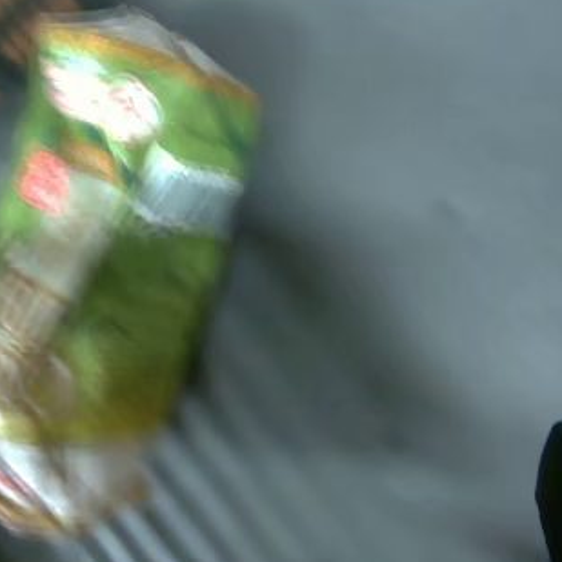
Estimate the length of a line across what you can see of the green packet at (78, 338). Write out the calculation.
Real span ≈ 13.2 cm
Endpoints: (26, 530), (163, 30)
Span in pixels = √((163 − 26)² + (530 − 30)²) = 518 px
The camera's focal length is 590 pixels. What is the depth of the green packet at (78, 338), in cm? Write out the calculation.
Distance = focal length × real span ÷ span in pixels = 590 × 13.2 ÷ 518 = 15.0 cm
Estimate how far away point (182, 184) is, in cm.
15.3
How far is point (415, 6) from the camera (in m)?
0.175
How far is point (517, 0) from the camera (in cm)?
17.0
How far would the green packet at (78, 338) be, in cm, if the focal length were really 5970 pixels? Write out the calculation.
Distance = focal length × real span ÷ span in pixels = 5970 × 13.2 ÷ 518 = 152.1 cm
